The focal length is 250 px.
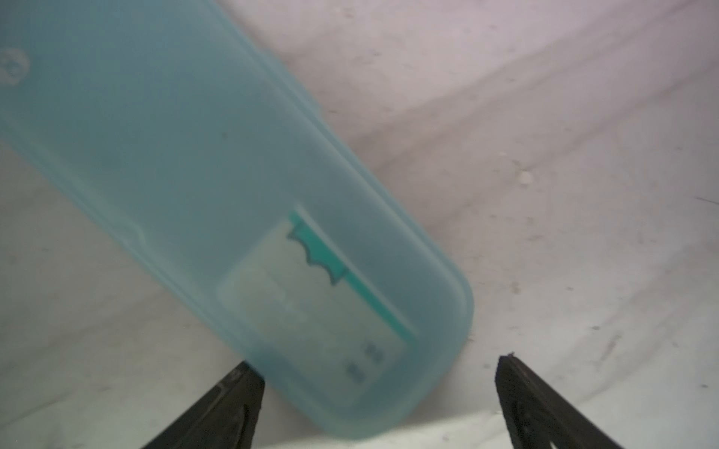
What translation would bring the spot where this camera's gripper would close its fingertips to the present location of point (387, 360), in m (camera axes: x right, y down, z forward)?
(0.007, 0.002, 0.009)

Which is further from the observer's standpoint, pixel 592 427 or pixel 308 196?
pixel 308 196

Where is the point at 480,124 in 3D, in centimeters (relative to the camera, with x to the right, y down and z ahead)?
(4.6, -4.0, 10.6)

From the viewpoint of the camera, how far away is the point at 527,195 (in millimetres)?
110

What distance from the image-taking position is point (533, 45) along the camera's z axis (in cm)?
10.7

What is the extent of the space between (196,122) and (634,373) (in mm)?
218

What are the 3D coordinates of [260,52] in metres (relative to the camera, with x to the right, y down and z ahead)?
(-0.040, -0.060, 0.093)

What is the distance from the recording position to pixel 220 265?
0.094 metres

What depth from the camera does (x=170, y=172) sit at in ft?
0.297

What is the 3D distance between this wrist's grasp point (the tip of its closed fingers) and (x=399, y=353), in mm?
15

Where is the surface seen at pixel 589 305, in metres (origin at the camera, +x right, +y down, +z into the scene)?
(0.101, 0.035, 0.116)

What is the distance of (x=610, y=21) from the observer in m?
0.112

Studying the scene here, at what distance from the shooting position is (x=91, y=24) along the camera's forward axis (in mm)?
85

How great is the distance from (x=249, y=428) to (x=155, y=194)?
0.277 feet

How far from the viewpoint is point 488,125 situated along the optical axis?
0.348 feet

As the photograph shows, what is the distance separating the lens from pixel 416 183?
0.103m

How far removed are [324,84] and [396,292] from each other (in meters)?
0.082

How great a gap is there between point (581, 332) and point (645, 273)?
42mm

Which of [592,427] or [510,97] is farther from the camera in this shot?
[510,97]

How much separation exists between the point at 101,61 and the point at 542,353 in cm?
20.3

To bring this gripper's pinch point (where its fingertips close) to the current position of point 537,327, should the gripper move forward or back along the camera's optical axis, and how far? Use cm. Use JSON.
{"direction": "forward", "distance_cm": 1.8}

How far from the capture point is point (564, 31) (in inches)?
4.28

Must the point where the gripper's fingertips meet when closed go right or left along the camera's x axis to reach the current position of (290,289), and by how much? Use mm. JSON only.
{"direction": "left", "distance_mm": 31}

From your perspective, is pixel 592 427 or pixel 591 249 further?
pixel 591 249

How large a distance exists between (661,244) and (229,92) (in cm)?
20.1
